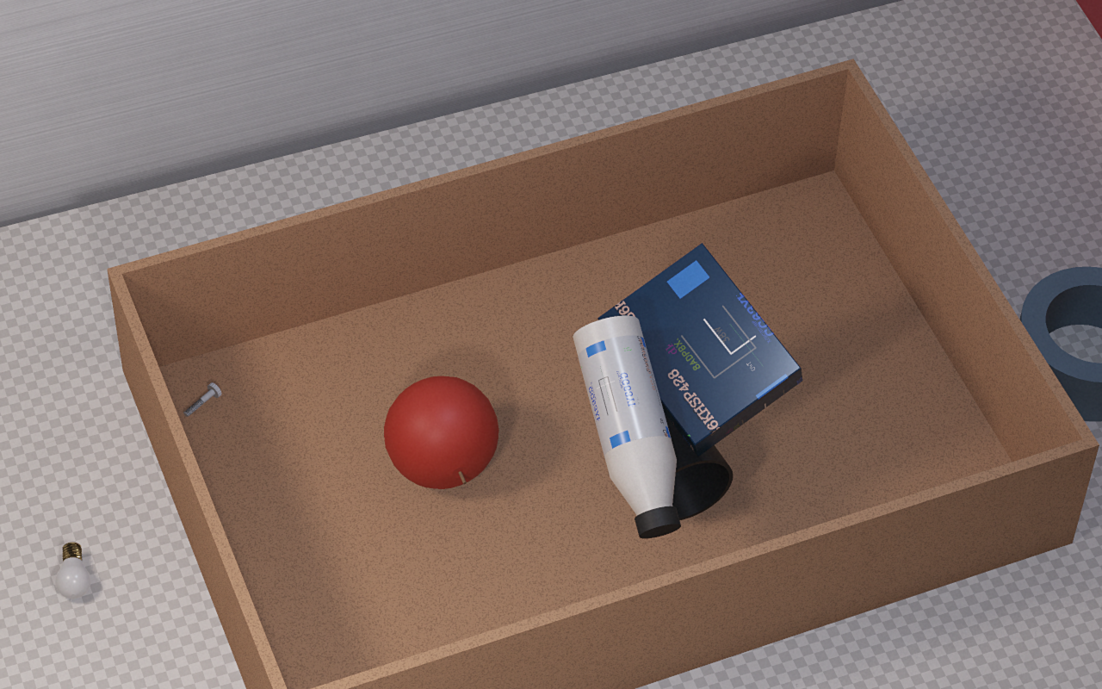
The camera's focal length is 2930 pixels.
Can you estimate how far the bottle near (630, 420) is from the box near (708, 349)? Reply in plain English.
The direct distance between the box near (708, 349) and the bottle near (630, 420) works out to 0.3ft.
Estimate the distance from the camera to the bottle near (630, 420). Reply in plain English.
The bottle near (630, 420) has a depth from the camera of 6.6ft.
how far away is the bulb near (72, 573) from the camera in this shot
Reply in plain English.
Measured from the camera, the bulb near (72, 573) is 6.8ft away.
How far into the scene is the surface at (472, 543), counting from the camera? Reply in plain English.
The depth of the surface at (472, 543) is 7.0ft.
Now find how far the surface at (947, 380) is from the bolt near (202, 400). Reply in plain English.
Between the bolt near (202, 400) and the surface at (947, 380), the distance is 1.8ft.
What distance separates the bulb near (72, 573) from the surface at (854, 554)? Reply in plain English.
The distance separating the bulb near (72, 573) and the surface at (854, 554) is roughly 1.8ft.
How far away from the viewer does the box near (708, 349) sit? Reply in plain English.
The camera's distance to the box near (708, 349) comes out to 6.8ft.
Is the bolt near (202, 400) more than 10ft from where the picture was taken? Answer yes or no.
no
